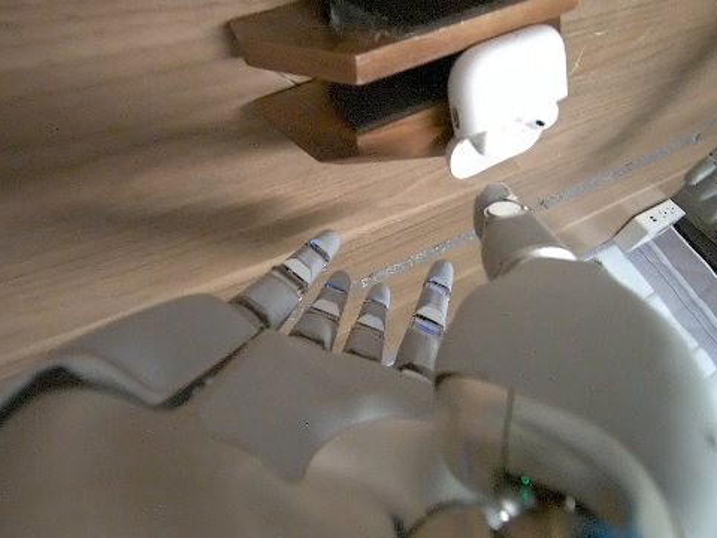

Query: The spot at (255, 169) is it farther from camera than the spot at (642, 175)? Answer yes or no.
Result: No
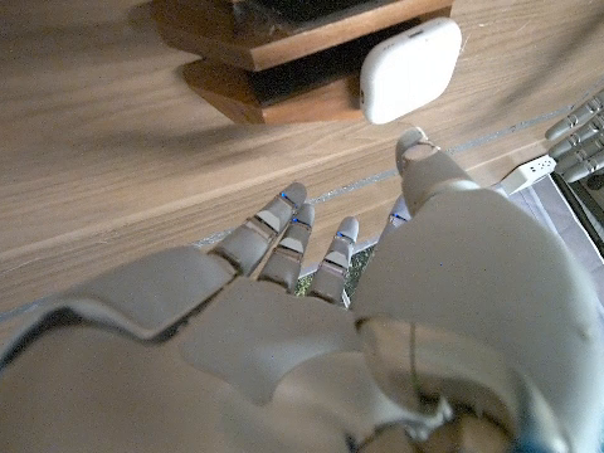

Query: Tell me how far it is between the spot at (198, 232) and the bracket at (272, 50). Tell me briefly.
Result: That's roughly 0.221 m.
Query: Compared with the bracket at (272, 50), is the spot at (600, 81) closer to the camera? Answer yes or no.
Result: No
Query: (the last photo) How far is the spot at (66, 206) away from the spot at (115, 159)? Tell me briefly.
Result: I get 0.055 m.
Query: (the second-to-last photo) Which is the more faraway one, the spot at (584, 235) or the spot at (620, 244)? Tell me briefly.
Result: It would be the spot at (620, 244).
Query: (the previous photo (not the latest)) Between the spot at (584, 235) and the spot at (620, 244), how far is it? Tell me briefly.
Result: I get 0.214 m.
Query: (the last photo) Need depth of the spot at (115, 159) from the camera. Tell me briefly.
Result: Depth: 0.208 m.
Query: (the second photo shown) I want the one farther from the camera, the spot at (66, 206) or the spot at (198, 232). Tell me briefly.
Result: Probably the spot at (198, 232).
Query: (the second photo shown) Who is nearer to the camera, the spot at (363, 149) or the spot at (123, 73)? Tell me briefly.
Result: Looks like the spot at (123, 73).
